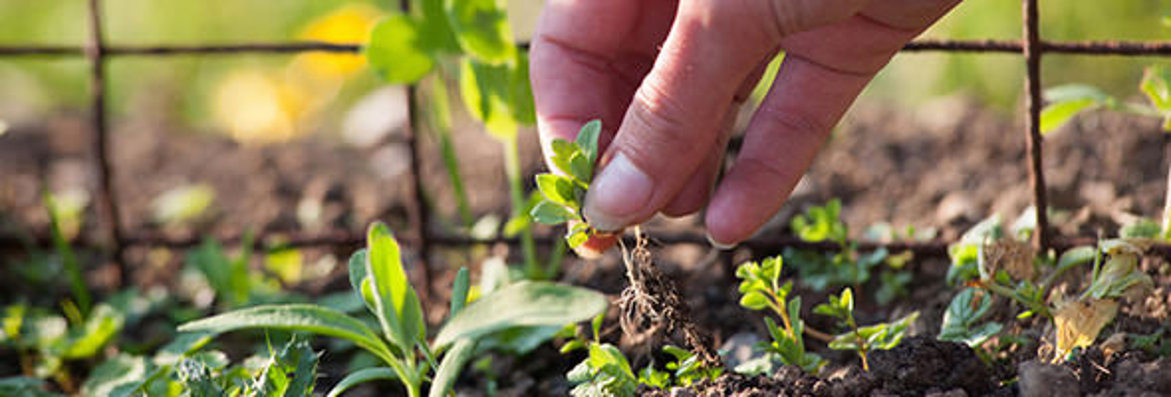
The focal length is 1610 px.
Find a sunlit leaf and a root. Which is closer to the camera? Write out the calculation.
Sunlit leaf: at (522, 310), depth ≈ 39.3 cm
Root: at (657, 304), depth ≈ 43.4 cm
Compare the depths: 39.3 < 43.4
Answer: sunlit leaf
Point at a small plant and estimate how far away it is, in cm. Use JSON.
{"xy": [568, 183], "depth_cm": 40.2}
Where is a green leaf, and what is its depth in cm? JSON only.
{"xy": [294, 324], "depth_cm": 40.7}
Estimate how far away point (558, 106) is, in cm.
43.3
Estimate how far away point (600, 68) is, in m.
0.440
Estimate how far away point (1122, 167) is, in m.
0.614
